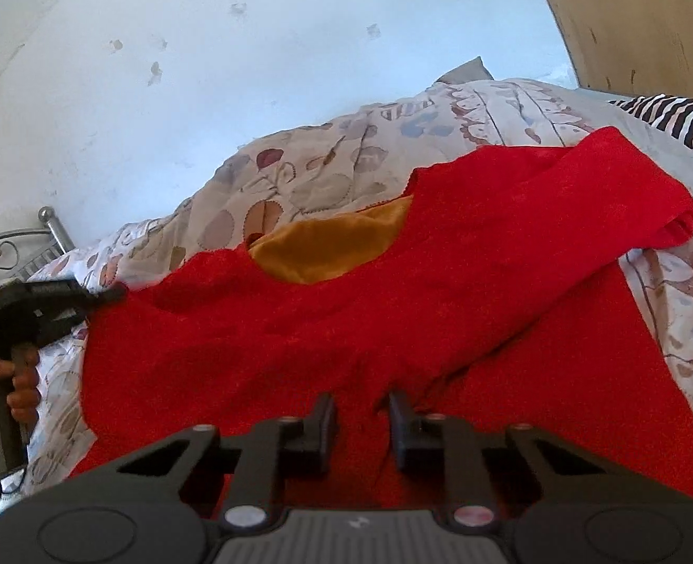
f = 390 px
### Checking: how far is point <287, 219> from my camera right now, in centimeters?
41.4 cm

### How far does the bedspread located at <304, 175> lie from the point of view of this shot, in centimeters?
47.5 cm

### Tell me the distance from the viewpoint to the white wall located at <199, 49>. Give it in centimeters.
117.6 cm

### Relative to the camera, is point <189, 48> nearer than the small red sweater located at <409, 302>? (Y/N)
N

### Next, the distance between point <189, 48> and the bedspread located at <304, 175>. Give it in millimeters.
1151 mm

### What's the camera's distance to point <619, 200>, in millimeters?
173 mm

